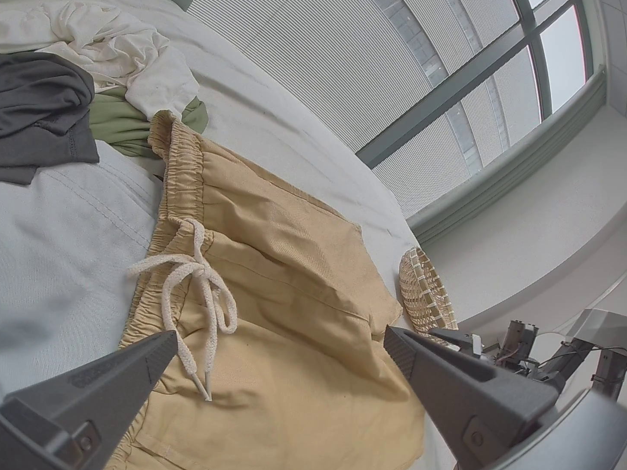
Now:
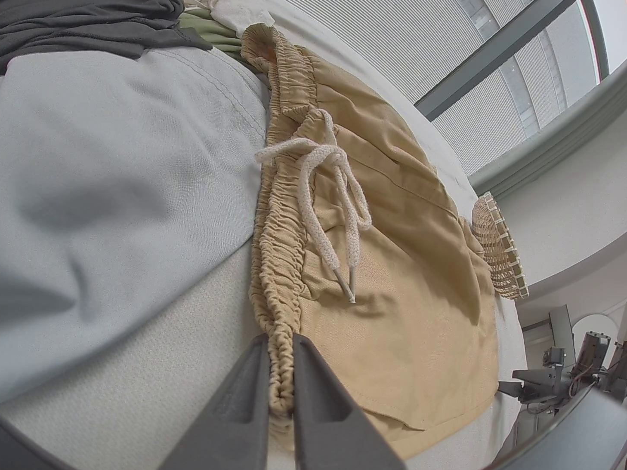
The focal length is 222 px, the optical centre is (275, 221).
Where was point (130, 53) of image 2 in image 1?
[21, 181]
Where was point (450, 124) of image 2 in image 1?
[396, 167]
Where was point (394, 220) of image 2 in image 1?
[281, 313]
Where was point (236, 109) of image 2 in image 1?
[114, 227]
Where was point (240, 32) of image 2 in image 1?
[150, 117]
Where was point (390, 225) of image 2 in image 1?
[276, 318]
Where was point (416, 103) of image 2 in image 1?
[360, 150]
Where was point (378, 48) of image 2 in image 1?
[325, 99]
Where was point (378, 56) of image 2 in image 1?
[324, 107]
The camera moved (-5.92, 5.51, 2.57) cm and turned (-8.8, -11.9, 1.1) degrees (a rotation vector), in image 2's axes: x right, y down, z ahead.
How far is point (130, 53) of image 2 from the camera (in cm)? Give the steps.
Same point in image 1: (21, 181)
Lens distortion: too large to triangulate
Estimated depth ~ 9.2 cm
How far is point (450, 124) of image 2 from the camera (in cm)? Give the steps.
Same point in image 1: (396, 167)
Lens distortion: too large to triangulate
Estimated depth ~ 111.7 cm
